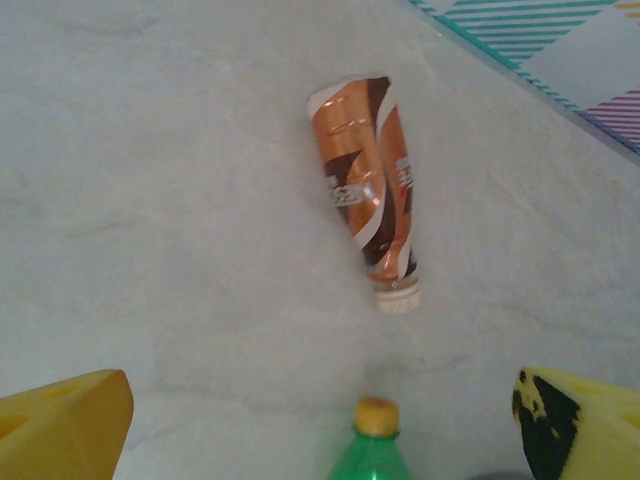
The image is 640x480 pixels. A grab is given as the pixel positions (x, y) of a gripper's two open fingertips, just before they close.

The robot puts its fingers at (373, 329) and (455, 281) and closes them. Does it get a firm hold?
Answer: No

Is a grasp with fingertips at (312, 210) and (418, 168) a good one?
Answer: Yes

